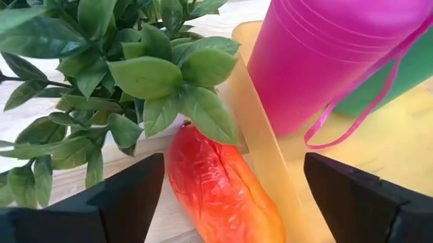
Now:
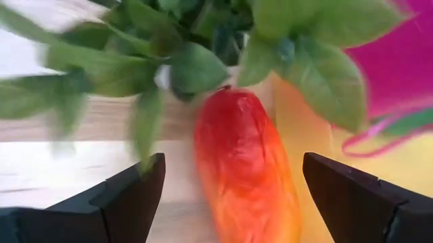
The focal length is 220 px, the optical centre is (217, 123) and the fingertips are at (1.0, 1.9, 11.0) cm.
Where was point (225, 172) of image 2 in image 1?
[196, 197]
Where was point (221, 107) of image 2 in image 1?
[184, 143]
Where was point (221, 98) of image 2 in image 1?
[183, 135]
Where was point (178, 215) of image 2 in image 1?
out of view
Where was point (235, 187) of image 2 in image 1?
[208, 207]
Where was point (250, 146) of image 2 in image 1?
[212, 168]
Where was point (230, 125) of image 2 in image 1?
[192, 156]
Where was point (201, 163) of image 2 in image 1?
[177, 195]
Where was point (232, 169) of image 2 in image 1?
[201, 193]
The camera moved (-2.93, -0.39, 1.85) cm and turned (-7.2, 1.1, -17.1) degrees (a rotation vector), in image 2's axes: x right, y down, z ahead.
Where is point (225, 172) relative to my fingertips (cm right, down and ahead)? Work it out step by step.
Same point in image 1: (196, 197)
Lens distortion: small
With the camera's turn undone = (196, 197) rotated by (7.2, -1.1, 17.1) degrees = (176, 158)
Parallax in x = 176 - 225 = -49 px
Pixels from centre = 176 - 217 = -41 px
Depth = (focal length · move right - pixels from centre · move ahead) / parallax = (220 · (-2.93) - (-41) · 1.85) / (-49) = (-644.6 - (-75.85)) / (-49) = -568.75 / (-49) = 11.6 cm
Right of the camera = (x - centre x) · depth / focal length = (225 - 217) · 11.6 / 220 = 0.4 cm
Down from the camera = (y - centre y) · depth / focal length = (172 - 123) · 11.6 / 220 = 2.6 cm
From the fingertips = (right, down, depth) - fingertips = (0.4, 2.6, 11.6) - (1.0, 1.9, 11.0) = (-0.6, 0.7, 0.6) cm
Between the fingers? yes
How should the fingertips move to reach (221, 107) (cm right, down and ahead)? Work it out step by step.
Same point in image 1: (184, 143)
Lens distortion: small
With the camera's turn undone = (184, 143) rotated by (7.2, -1.1, 17.1) degrees = (179, 104)
Parallax in x = 179 - 221 = -42 px
Pixels from centre = 179 - 217 = -38 px
Depth = (focal length · move right - pixels from centre · move ahead) / parallax = (220 · (-2.93) - (-38) · 1.85) / (-42) = (-644.6 - (-70.3)) / (-42) = -574.3 / (-42) = 13.7 cm
Right of the camera = (x - centre x) · depth / focal length = (221 - 217) · 13.7 / 220 = 0.2 cm
Down from the camera = (y - centre y) · depth / focal length = (107 - 123) · 13.7 / 220 = -1.0 cm
From the fingertips = (right, down, depth) - fingertips = (0.2, -1.0, 13.7) - (1.0, 1.9, 11.0) = (-0.8, -2.9, 2.7) cm
Between the fingers? no
